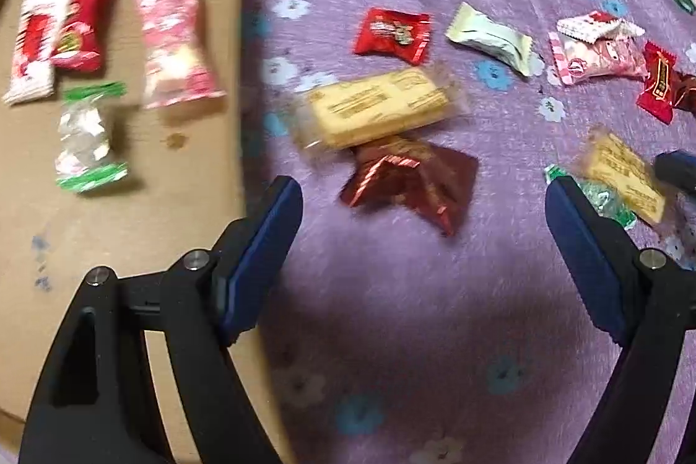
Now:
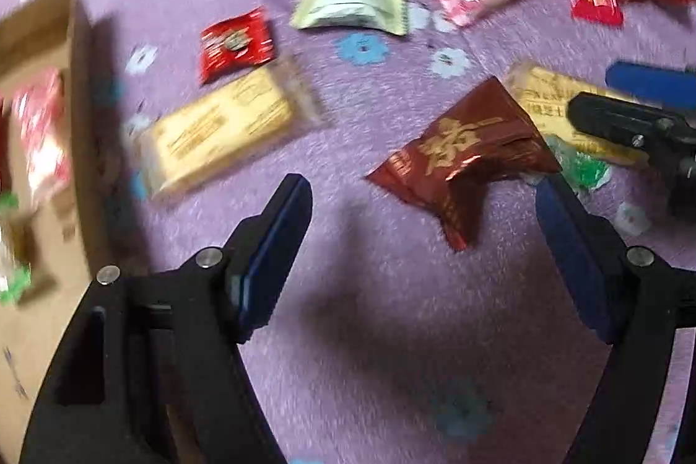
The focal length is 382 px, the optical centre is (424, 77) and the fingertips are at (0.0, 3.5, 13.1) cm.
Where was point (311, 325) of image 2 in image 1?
[412, 283]
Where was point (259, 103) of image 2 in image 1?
[415, 92]
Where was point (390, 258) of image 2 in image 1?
[485, 242]
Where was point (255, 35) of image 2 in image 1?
[419, 35]
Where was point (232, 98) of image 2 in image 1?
[394, 81]
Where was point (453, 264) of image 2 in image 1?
[526, 258]
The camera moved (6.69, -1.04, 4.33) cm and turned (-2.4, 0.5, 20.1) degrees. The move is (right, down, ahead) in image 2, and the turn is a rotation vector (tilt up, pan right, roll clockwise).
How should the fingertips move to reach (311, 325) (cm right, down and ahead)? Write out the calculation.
Match in image 1: (412, 283)
Lens distortion: too large to triangulate
Depth ~ 11.7 cm
Right of the camera ~ -4.3 cm
Down from the camera ~ 9.3 cm
From the fingertips = (right, down, depth) - fingertips = (-4.3, 9.3, 11.7) - (0.0, 3.5, 13.1) = (-4.3, 5.8, -1.4) cm
Between the fingers? no
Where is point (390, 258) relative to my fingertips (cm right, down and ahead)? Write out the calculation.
Match in image 1: (485, 242)
Lens distortion: too large to triangulate
Depth ~ 13.6 cm
Right of the camera ~ -1.3 cm
Down from the camera ~ 7.0 cm
From the fingertips = (right, down, depth) - fingertips = (-1.3, 7.0, 13.6) - (0.0, 3.5, 13.1) = (-1.3, 3.5, 0.5) cm
Between the fingers? no
